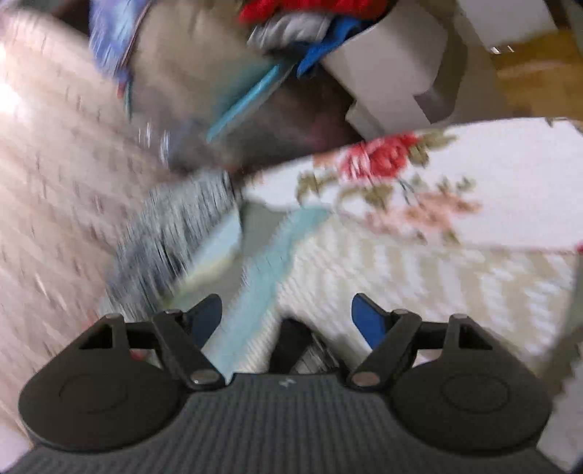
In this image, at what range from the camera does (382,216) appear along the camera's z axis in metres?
0.242

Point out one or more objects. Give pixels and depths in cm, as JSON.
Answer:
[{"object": "floral quilt", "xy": [455, 182], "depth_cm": 19.4}, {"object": "patterned bedsheet", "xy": [400, 276], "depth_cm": 18.9}]

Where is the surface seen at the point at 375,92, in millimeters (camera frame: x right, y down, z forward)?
(122, -192, 318)

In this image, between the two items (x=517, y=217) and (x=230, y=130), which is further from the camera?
(x=230, y=130)

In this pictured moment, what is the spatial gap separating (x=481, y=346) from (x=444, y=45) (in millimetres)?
414

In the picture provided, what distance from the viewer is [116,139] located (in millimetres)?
1089

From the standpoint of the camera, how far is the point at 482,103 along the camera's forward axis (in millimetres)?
333

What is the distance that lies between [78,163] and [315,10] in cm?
128.3

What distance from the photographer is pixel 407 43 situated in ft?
0.785

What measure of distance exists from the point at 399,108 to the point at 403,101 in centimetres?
1.7

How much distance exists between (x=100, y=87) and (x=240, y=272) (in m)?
1.309

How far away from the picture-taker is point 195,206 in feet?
2.062

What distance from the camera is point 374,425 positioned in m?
0.041

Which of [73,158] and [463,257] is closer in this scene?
[463,257]

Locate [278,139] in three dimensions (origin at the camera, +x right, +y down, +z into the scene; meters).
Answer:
(-0.013, -0.186, 0.509)

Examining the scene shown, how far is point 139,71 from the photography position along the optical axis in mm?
463

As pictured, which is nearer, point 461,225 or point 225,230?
point 461,225

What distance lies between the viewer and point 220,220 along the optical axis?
58.9 centimetres
